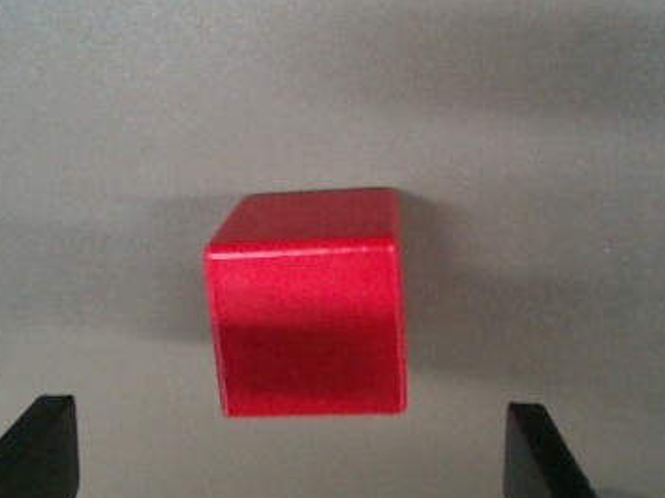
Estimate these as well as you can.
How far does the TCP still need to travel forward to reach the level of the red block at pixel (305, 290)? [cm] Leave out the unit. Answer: 2.7
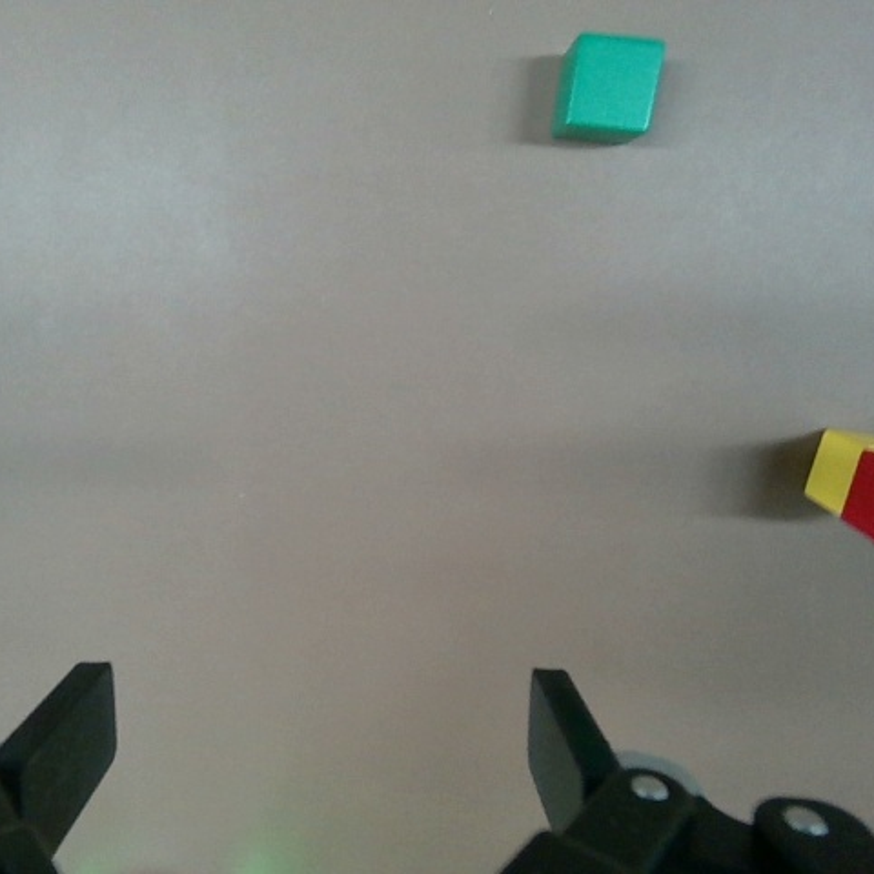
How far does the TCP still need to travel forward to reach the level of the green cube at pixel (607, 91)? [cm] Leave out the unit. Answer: 26.3
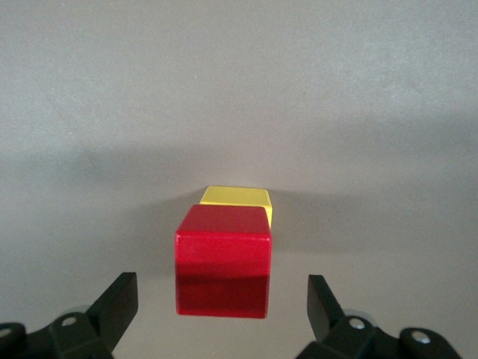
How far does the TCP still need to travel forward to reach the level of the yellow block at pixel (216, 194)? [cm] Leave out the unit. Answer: 6.4
